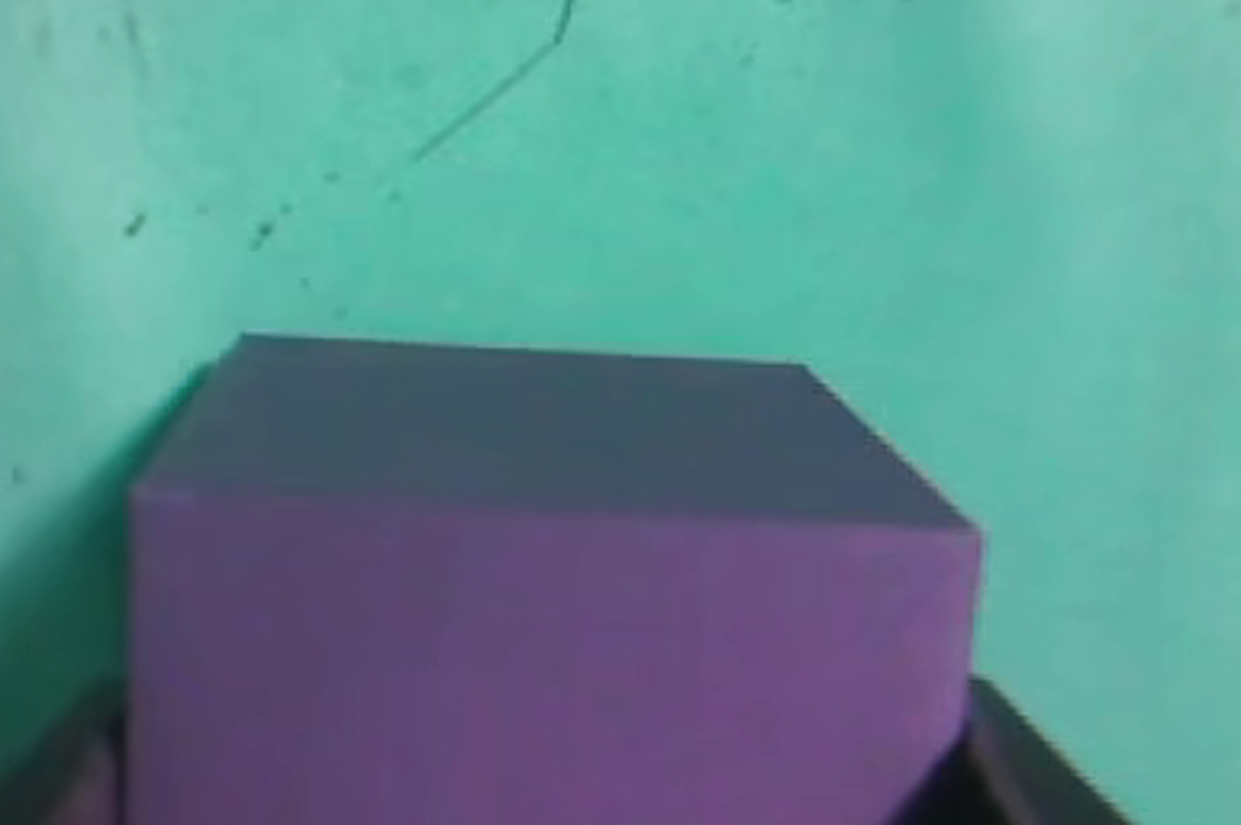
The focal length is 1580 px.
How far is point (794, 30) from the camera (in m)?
0.154
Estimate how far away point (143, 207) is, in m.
0.155
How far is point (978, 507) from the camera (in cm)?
16.8
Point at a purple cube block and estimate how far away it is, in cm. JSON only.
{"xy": [546, 662], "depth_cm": 10.2}
